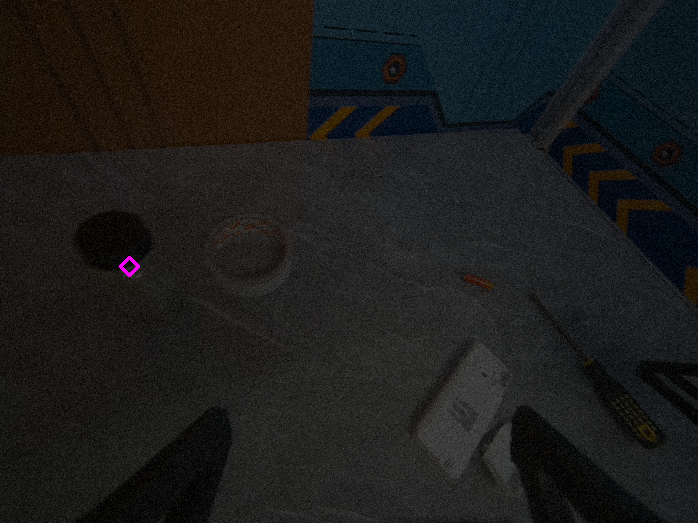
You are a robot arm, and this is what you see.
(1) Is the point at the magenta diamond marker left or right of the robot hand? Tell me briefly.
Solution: Confirmed: left.
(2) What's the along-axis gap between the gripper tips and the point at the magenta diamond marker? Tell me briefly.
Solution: 13.1 centimetres along the approach axis.
